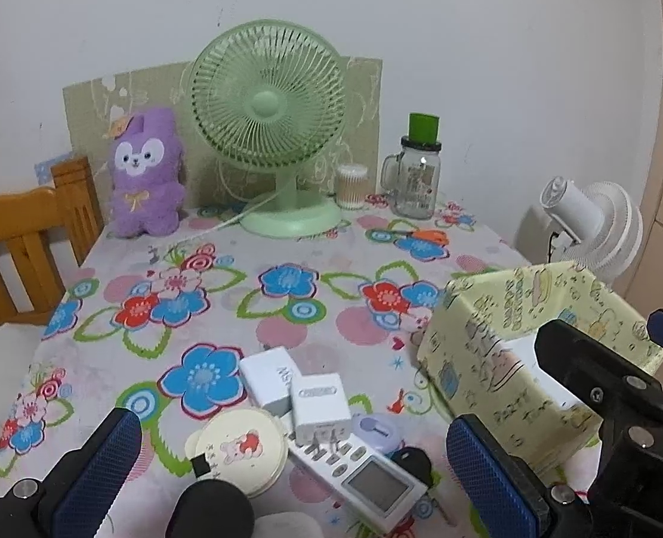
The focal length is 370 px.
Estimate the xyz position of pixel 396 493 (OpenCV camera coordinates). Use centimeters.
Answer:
(4.7, 14.8, 20.9)

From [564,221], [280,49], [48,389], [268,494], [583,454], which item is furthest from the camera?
[564,221]

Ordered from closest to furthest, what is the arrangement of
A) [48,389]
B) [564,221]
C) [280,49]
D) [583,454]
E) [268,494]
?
[268,494] < [583,454] < [48,389] < [280,49] < [564,221]

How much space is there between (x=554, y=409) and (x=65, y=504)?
0.767 ft

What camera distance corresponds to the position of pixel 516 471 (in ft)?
0.24

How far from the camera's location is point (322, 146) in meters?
0.48

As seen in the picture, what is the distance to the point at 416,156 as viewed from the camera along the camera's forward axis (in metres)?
0.60

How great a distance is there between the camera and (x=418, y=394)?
1.016ft

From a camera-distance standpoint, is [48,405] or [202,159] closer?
[48,405]

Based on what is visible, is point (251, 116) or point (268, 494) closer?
point (268, 494)

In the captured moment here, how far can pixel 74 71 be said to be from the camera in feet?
1.53

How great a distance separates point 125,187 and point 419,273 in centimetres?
47.2

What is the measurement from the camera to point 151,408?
276 millimetres

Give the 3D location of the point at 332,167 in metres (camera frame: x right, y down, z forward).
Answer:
(0.005, -0.202, 0.710)

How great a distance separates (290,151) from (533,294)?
0.34 meters

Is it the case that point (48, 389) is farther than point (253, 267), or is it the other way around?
point (253, 267)

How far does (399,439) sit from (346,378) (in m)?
0.08

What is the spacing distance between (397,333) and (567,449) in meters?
0.22

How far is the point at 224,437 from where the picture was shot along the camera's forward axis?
24.2 centimetres

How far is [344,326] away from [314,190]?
0.40m

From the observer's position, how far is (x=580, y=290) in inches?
13.15

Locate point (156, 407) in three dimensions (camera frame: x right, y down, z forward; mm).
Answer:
(-152, 120, 277)

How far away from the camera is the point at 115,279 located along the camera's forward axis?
17.68 inches
